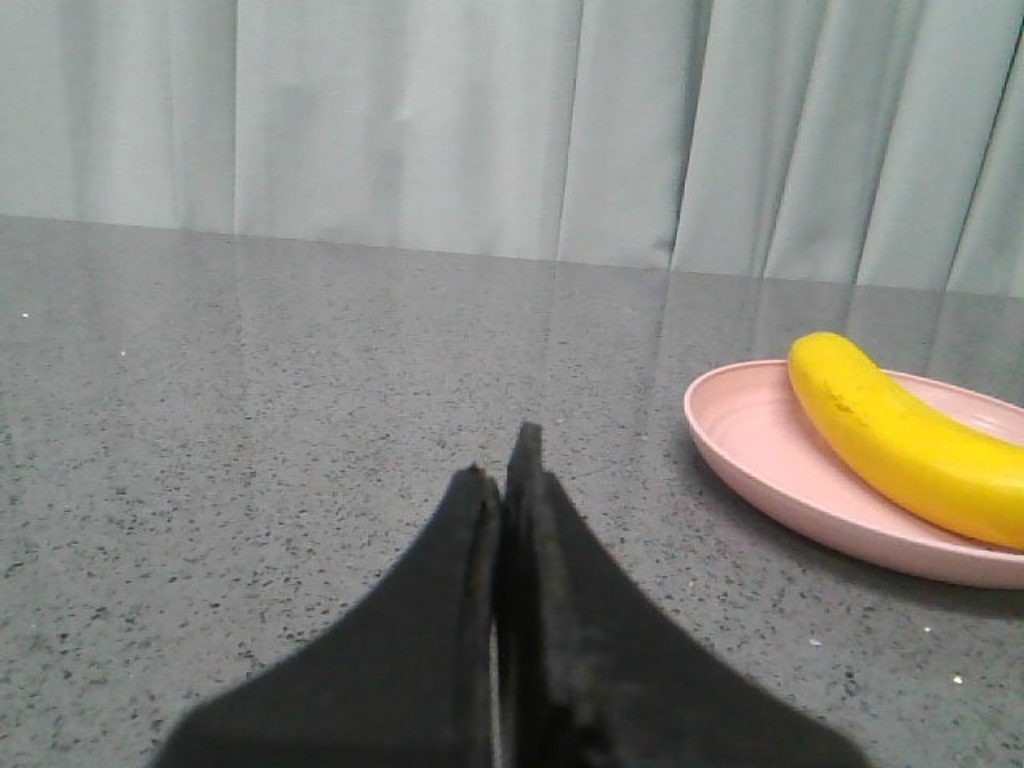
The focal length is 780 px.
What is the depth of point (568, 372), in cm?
48.5
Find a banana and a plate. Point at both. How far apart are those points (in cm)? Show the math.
Banana: pixel (951, 472), depth: about 31.3 cm
Plate: pixel (752, 431), depth: about 39.9 cm
Difference across the image: about 5.2 cm
Depth difference = 39.9 - 31.3 = 8.6 cm
Distance = sqrt(difference across the image^2 + depth difference^2) = sqrt(5.2^2 + 8.6^2) = 10.0 cm
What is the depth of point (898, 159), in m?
0.765
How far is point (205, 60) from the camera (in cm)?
71.1
